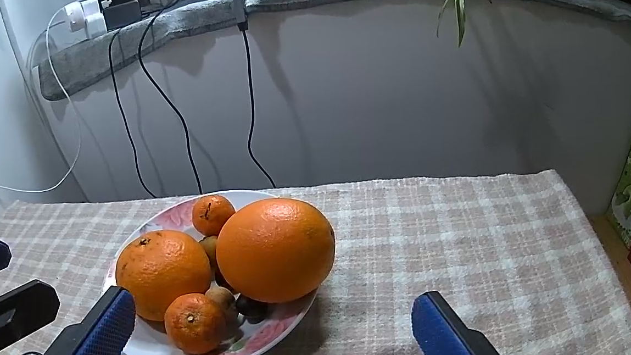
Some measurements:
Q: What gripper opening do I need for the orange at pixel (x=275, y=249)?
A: 7.1cm.
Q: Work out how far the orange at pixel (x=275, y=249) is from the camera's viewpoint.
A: 18.6cm.
